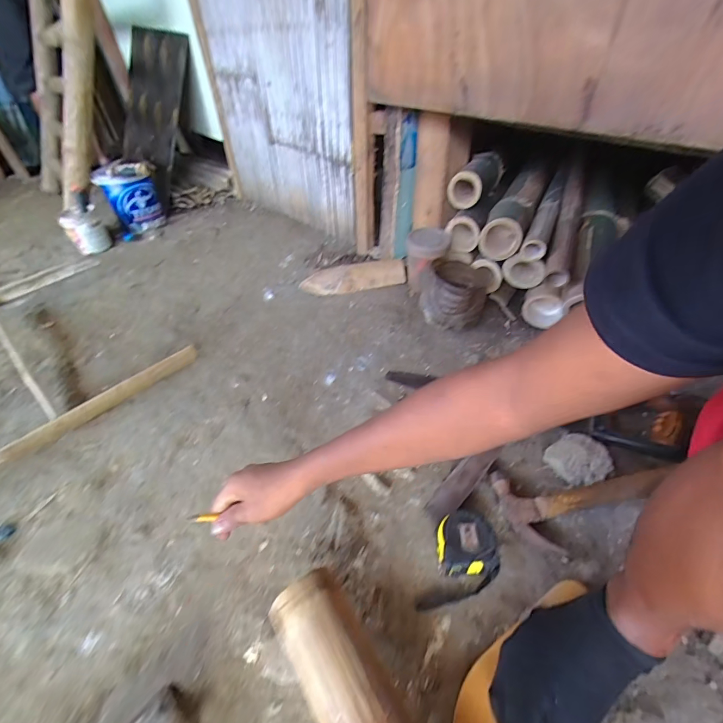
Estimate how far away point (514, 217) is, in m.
0.814
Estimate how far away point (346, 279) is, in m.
0.942
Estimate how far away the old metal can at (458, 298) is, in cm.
85.2
